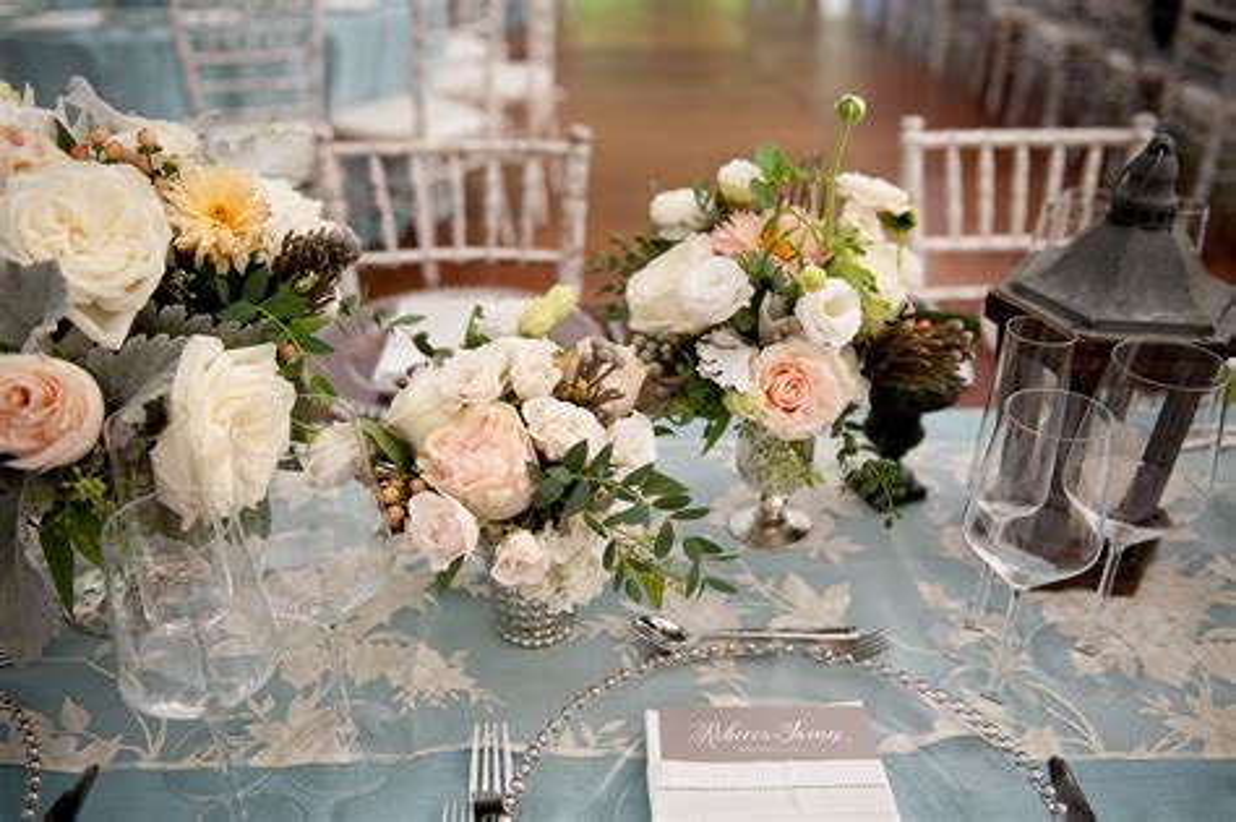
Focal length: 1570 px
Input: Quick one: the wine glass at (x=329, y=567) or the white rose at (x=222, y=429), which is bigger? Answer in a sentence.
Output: Physically, out of the white rose at (x=222, y=429) and the wine glass at (x=329, y=567), the larger is the wine glass.
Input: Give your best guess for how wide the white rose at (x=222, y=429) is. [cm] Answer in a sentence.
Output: The true width of the white rose at (x=222, y=429) is 6.9 cm.
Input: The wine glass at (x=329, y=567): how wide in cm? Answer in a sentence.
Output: The physical width of the wine glass at (x=329, y=567) comes out to 7.6 cm.
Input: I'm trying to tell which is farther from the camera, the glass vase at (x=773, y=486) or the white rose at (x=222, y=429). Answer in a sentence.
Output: In terms of distance to the camera, between the glass vase at (x=773, y=486) and the white rose at (x=222, y=429) the larger belongs to the glass vase.
